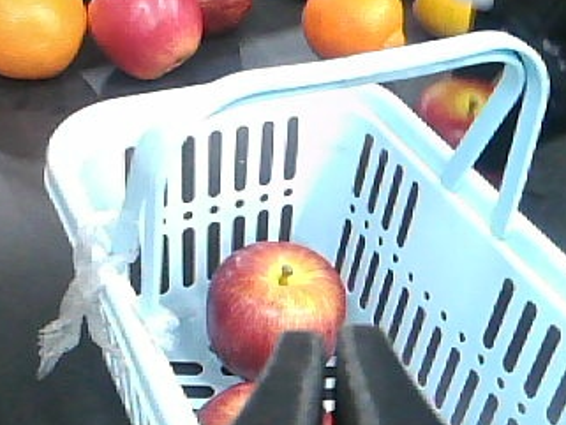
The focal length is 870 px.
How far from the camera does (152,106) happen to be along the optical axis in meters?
0.46

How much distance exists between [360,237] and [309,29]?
12.48 inches

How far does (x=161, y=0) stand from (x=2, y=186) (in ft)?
0.66

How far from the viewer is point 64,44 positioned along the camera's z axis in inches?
28.01

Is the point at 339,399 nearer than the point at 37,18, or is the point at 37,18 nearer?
the point at 339,399

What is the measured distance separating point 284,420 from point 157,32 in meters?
0.65

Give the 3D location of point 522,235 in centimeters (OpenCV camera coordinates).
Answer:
(11.2, 1.1, 40.3)

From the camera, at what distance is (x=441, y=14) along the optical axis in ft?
2.73

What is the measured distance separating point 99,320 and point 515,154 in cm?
20.4

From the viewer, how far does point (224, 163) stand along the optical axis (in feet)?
1.64

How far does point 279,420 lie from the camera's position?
0.297ft

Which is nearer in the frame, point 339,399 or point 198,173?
point 339,399

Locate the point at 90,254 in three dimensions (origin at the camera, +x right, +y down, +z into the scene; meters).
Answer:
(-0.079, 0.017, 0.366)

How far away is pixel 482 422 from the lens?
0.45 meters

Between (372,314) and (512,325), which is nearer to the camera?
(512,325)

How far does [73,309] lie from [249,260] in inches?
5.56

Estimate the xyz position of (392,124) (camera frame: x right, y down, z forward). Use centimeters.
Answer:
(6.1, -4.9, 47.8)

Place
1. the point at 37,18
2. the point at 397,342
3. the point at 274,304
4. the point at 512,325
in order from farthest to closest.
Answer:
the point at 37,18
the point at 397,342
the point at 274,304
the point at 512,325

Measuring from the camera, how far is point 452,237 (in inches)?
17.34

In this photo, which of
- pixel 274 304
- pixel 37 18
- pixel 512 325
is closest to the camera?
pixel 512 325

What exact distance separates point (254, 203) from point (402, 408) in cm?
43.6

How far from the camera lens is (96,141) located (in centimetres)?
44.8

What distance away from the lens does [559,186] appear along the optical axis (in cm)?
69.2
